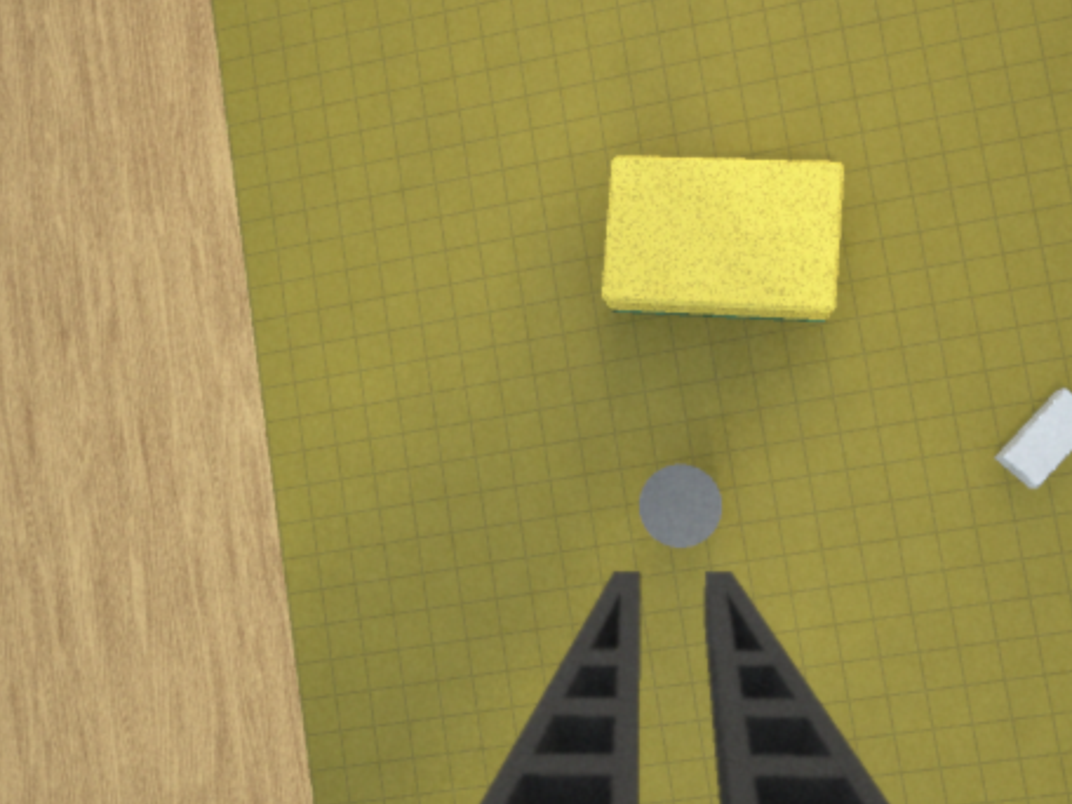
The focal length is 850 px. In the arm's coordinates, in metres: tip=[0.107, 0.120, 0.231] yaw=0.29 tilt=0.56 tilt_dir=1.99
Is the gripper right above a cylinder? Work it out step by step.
Cylinder: at (680, 506)
Spot straight below the gripper: (697, 536)
Gap right in the picture ~ -0.007 m
Gap up in the picture ~ 0.012 m
Picture right, in the arm's axes = (cos(yaw), sin(yaw)) = (cos(0.29), sin(0.29)) = (0.958, 0.286)
Picture up, in the arm's axes = (-sin(yaw), cos(yaw)) = (-0.286, 0.958)
Move = gap right * picture right + gap up * picture up = -0.007 * (0.958, 0.286) + 0.012 * (-0.286, 0.958) = (-0.010, 0.009) m
Target = tip + move = (0.107, 0.120) + (-0.010, 0.009) = (0.097, 0.129) m
Length of the move = sqrt((-0.010)**2 + 0.009**2) = 0.013 m
Lined up (within 0.02 m)? 0.013 < 0.02, so yes
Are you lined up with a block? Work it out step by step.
Block: at (1047, 438)
Spot straight below the gripper: (697, 536)
Gap right in the picture ~ 0.160 m
Gap up in the picture ~ 0.042 m
Picture right, in the arm's axes = (cos(yaw), sin(yaw)) = (cos(0.29), sin(0.29)) = (0.958, 0.286)
Picture up, in the arm's axes = (-sin(yaw), cos(yaw)) = (-0.286, 0.958)
Move = gap right * picture right + gap up * picture up = 0.160 * (0.958, 0.286) + 0.042 * (-0.286, 0.958) = (0.141, 0.086) m
Target = tip + move = (0.107, 0.120) + (0.141, 0.086) = (0.248, 0.206) m
Length of the move = sqrt(0.141**2 + 0.086**2) = 0.165 m
Lined up (within 0.02 m)? 0.165 >= 0.02, so no
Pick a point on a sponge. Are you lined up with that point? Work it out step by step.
Sponge: at (722, 238)
Spot straight below the gripper: (697, 536)
Gap right in the picture ~ 0.012 m
Gap up in the picture ~ 0.137 m
Picture right, in the arm's axes = (cos(yaw), sin(yaw)) = (cos(0.29), sin(0.29)) = (0.958, 0.286)
Picture up, in the arm's axes = (-sin(yaw), cos(yaw)) = (-0.286, 0.958)
Move = gap right * picture right + gap up * picture up = 0.012 * (0.958, 0.286) + 0.137 * (-0.286, 0.958) = (-0.028, 0.135) m
Target = tip + move = (0.107, 0.120) + (-0.028, 0.135) = (0.079, 0.255) m
Length of the move = sqrt((-0.028)**2 + 0.135**2) = 0.138 m
Lined up (within 0.02 m)? 0.138 >= 0.02, so no
